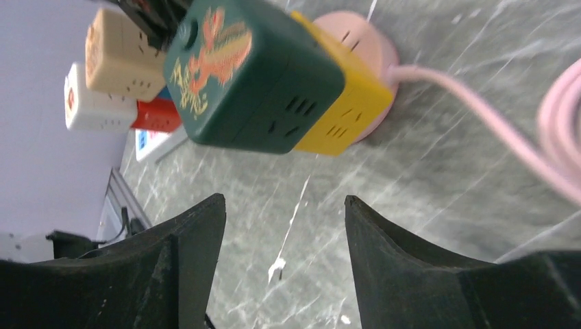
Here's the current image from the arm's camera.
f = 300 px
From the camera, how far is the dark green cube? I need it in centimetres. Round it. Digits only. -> 11
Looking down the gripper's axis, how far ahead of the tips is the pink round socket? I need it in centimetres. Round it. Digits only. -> 14
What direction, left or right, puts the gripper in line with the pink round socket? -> right
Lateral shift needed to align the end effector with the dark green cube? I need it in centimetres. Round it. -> left: 1
